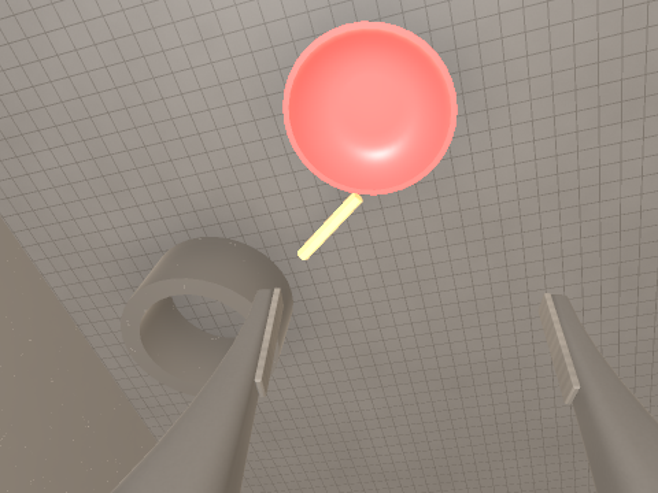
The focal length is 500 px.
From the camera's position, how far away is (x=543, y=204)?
29.2 cm

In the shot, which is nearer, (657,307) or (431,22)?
(431,22)

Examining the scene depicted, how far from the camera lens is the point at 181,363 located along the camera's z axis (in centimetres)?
34.7

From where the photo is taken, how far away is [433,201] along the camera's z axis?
0.30 meters

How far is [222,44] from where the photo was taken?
0.27 metres

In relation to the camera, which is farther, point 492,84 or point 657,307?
point 657,307

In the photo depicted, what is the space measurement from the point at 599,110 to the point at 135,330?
11.88 inches

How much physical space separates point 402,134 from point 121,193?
0.18m

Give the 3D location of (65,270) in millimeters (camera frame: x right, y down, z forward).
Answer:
(-184, 17, 363)

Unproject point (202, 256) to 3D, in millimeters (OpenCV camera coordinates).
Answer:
(-77, 6, 312)

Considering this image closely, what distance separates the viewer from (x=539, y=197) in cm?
29.0

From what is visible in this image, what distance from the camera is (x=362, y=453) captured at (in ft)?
1.42

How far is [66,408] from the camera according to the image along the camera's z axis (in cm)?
74.8

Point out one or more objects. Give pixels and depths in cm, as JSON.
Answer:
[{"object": "bowl", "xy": [369, 107], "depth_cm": 27.2}]

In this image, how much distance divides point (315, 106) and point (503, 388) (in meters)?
0.26

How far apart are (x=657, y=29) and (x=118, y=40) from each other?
10.98 inches

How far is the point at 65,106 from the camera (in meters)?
0.30
